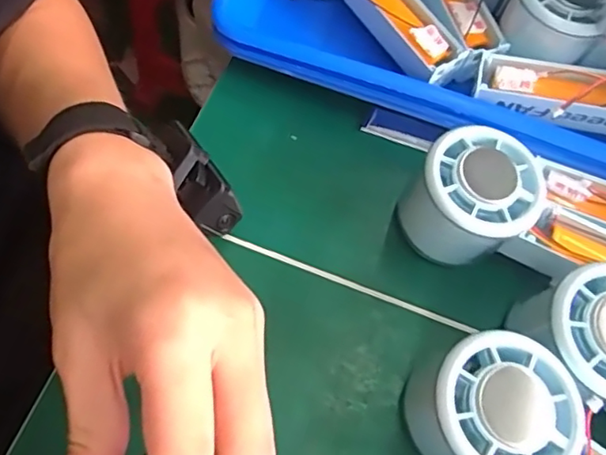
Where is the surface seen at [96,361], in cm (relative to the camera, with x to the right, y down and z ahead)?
(-7.1, 4.5, 19.9)

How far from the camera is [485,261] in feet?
1.05

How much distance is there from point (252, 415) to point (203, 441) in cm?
1.9

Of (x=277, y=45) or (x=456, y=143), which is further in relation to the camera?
(x=277, y=45)

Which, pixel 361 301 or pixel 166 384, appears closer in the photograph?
pixel 166 384

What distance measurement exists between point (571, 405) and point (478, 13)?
22.0cm

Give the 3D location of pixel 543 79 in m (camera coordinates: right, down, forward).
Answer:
(0.134, -0.084, 0.321)

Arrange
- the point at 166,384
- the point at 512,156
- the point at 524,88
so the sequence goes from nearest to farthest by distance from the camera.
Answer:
the point at 166,384
the point at 512,156
the point at 524,88

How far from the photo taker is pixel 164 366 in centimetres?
17.5

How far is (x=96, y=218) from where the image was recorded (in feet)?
0.70

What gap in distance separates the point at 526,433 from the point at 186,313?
143mm

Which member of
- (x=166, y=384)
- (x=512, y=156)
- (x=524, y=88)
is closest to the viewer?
(x=166, y=384)

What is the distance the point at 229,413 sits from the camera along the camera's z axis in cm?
18.6

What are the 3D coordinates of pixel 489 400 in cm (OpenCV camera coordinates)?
(7.2, 6.6, 23.8)

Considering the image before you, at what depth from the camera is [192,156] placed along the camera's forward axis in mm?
285

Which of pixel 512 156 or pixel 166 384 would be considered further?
pixel 512 156

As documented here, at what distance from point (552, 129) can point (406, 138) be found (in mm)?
81

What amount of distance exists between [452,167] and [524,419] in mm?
115

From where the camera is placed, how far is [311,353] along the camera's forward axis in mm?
303

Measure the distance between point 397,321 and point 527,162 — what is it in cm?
10.4

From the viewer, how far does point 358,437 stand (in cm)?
28.7

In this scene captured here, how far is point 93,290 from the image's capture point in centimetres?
19.5

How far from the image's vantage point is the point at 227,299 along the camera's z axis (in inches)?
7.75
